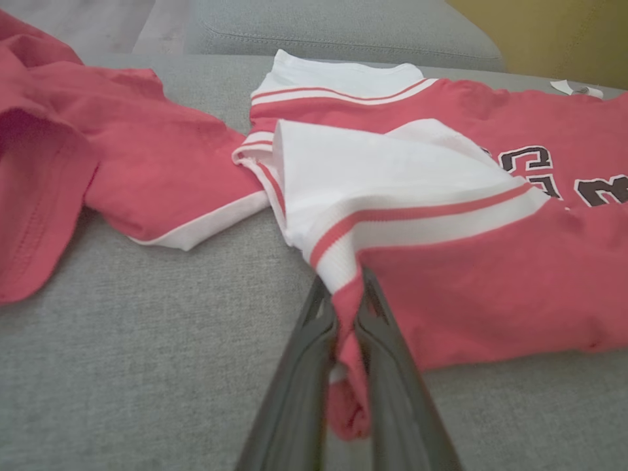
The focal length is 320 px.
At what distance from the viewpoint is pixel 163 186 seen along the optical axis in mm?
148

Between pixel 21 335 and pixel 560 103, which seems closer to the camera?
pixel 21 335

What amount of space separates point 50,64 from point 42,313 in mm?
143

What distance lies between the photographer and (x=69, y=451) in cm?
10.1

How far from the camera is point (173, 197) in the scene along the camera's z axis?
0.481 feet

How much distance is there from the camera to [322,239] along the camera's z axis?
9.4 centimetres

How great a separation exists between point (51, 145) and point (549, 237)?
0.717 ft

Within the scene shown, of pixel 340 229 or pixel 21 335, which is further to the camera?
pixel 21 335

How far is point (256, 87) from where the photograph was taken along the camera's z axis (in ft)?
0.852

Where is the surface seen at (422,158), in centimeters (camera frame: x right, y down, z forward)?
(4.7, -3.3, 13.5)

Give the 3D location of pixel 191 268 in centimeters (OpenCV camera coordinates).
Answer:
(-5.2, 1.4, 14.3)

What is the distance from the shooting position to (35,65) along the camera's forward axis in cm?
18.4

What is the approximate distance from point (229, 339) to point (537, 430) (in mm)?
126

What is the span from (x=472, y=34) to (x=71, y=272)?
0.692 meters

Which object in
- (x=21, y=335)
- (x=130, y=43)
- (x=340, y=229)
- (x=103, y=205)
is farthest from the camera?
(x=130, y=43)

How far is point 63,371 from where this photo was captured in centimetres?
11.5

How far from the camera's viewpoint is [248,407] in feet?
0.365

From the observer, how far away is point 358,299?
0.278 ft

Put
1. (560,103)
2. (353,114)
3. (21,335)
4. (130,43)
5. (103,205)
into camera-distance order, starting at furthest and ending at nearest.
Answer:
(130,43), (560,103), (353,114), (103,205), (21,335)

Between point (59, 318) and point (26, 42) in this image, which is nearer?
point (59, 318)

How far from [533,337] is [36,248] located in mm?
203

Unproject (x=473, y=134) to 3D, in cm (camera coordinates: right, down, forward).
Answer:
(11.5, -7.3, 22.3)

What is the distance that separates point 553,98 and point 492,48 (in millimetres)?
367
